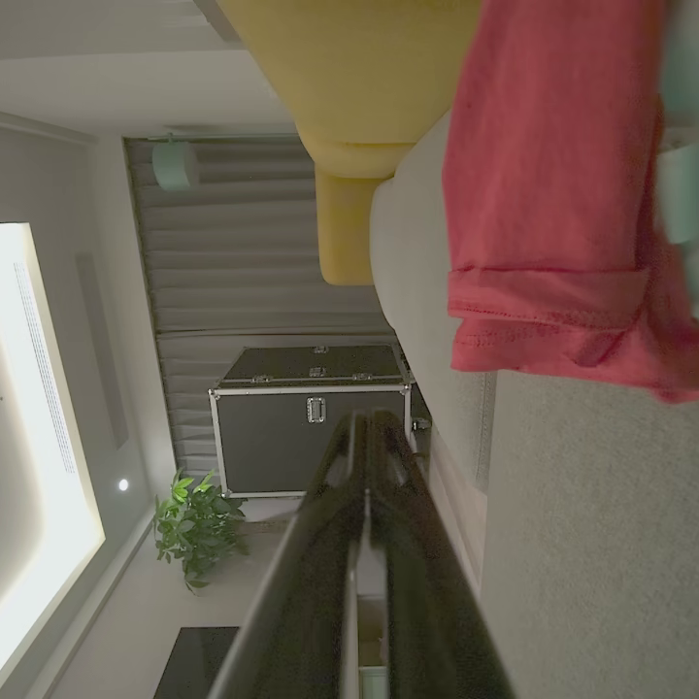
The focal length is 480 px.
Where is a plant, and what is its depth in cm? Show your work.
Pixel: (196, 517)
Endpoints: (171, 495), (226, 556)
Apparent size = √((226 - 171)² + (556 - 495)²) = 82 px
Real size ≈ 60.2 cm
Depth = focal length × real size / apparent size = 480 × 60.2 / 82 = 352.4 cm
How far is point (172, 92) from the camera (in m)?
2.059
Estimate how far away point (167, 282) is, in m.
3.637
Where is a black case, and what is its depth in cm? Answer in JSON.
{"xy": [291, 389], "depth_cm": 274.8}
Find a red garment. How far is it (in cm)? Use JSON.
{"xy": [568, 284], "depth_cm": 14.0}
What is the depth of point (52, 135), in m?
2.764
